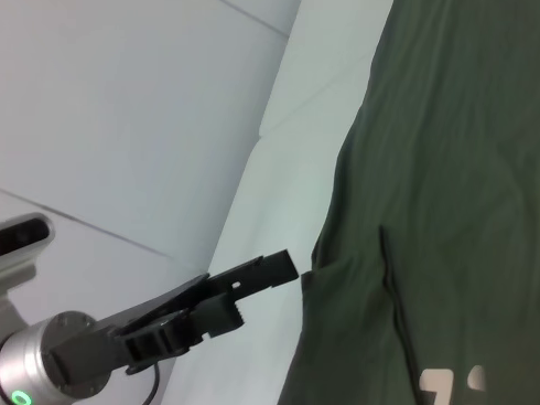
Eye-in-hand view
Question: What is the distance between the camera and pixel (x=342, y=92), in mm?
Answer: It's roughly 700 millimetres from the lens.

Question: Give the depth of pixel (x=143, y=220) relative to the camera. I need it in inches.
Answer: Looks like 37.9 inches.

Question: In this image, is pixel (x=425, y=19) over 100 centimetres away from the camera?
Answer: no

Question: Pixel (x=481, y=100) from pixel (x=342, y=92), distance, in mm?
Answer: Somewhere around 278 millimetres.

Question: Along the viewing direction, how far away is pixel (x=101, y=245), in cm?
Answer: Roughly 94.1 centimetres from the viewpoint.

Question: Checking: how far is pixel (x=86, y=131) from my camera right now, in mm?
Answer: Looks like 949 millimetres.

